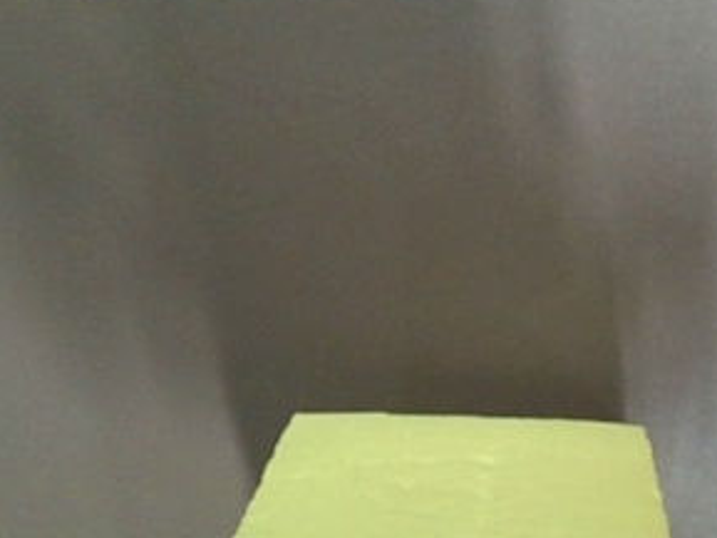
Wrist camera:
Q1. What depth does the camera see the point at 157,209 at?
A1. About 0.191 metres.

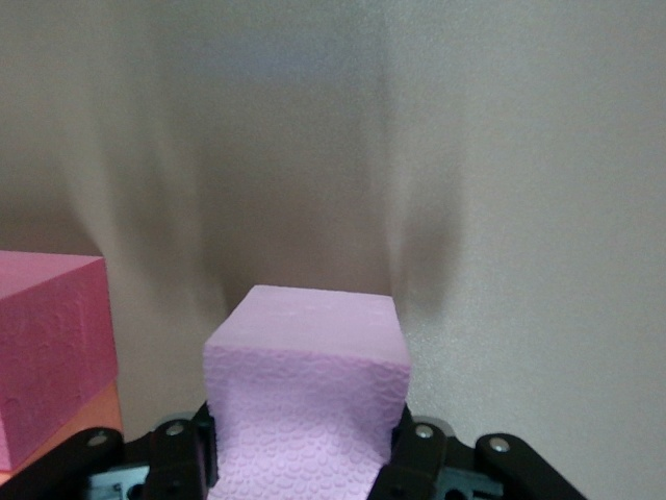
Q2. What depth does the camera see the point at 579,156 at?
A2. About 0.152 metres.

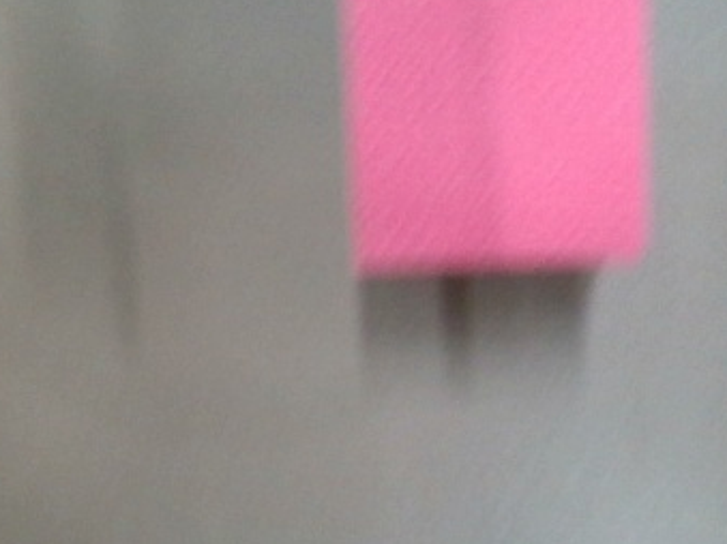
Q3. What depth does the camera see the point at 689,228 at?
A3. About 0.228 metres.

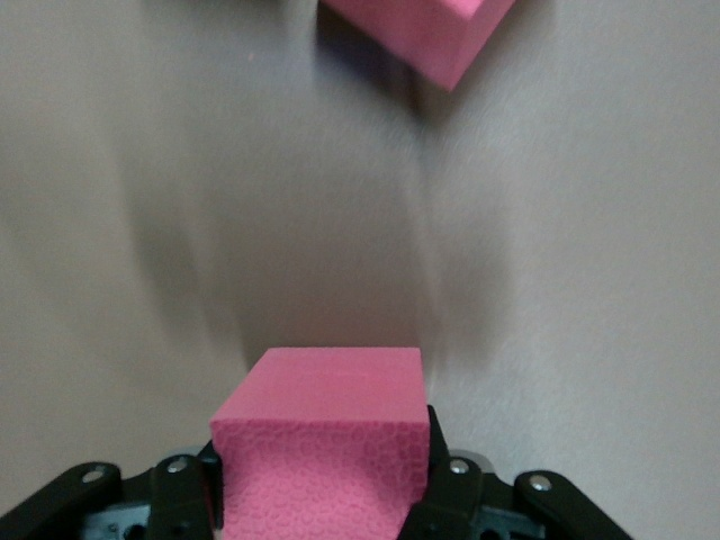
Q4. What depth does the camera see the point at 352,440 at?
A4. About 0.110 metres.

